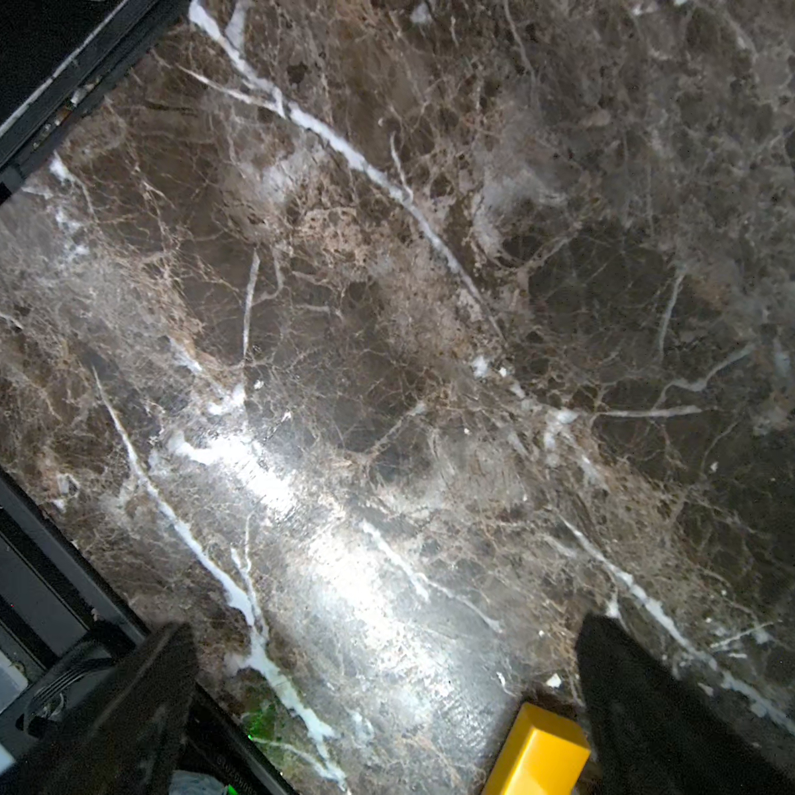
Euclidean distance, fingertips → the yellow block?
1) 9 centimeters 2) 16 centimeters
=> 2)
